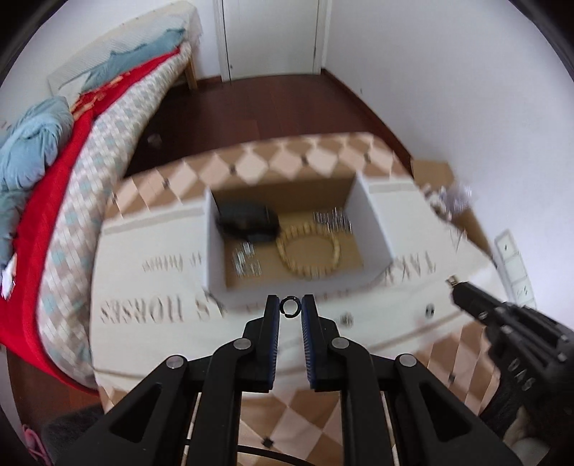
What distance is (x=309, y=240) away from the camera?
0.280m

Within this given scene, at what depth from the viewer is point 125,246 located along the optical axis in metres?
0.268

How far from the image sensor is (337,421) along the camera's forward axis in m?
0.176

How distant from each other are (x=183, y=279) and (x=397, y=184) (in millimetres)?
364

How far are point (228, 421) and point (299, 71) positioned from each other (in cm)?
231.2

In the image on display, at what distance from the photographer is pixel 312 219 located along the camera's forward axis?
0.295 m

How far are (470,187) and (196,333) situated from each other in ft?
3.074

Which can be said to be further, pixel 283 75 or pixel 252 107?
pixel 283 75

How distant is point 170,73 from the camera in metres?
0.759

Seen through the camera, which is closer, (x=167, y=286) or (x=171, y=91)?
(x=167, y=286)

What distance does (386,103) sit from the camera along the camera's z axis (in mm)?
1004

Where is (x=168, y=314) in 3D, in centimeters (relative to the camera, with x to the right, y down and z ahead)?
(-14.5, 8.6, 22.8)

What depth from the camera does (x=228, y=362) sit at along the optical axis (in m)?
0.061

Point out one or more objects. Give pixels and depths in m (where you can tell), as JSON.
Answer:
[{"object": "small black ring", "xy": [288, 307]}, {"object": "beaded gold bracelet", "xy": [308, 251]}, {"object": "open white cardboard box", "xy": [373, 214], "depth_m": 0.222}]

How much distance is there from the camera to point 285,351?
21.6cm

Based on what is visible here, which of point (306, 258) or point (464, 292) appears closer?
point (464, 292)

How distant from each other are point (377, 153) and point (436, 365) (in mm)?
373

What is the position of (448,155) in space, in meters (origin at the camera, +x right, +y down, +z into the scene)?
(0.680, -0.375, 0.698)
